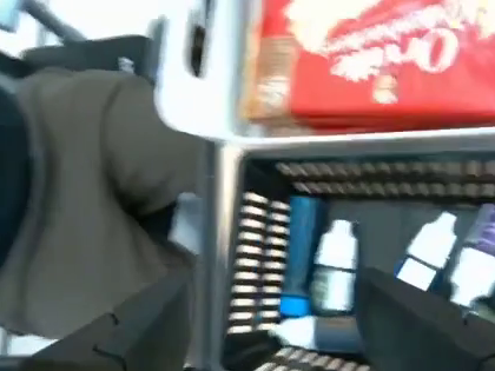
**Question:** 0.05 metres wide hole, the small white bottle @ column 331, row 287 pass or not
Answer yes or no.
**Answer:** Yes

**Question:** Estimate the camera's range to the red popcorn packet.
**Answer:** ~0.18 metres

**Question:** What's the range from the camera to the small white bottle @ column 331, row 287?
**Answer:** ~0.20 metres

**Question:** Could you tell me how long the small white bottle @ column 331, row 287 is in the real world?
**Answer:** ~0.05 metres

